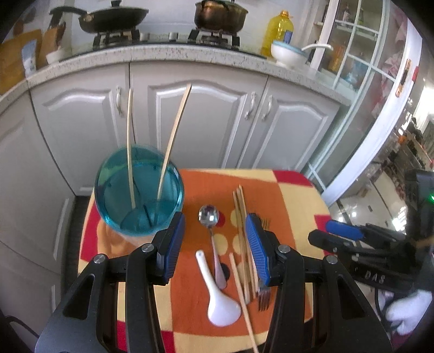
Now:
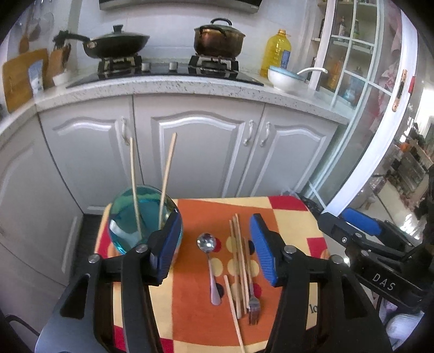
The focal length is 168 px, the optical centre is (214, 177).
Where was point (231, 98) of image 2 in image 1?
[234, 67]
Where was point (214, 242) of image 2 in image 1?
[217, 215]
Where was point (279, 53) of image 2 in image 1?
[281, 33]
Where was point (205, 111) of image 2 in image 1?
[205, 80]
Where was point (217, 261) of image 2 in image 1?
[221, 237]
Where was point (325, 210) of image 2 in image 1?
[325, 192]
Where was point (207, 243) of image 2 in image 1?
[209, 217]
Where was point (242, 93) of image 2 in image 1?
[245, 62]
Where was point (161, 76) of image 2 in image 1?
[160, 44]
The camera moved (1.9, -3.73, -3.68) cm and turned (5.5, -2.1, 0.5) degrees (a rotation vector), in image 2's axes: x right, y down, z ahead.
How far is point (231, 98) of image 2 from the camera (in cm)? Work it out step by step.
Same point in image 1: (234, 67)
Lens distortion: too large to triangulate
Depth ≈ 49.7 cm
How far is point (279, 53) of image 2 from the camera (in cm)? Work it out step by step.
Same point in image 1: (281, 33)
Lens distortion: too large to triangulate
Depth ≈ 70.8 cm
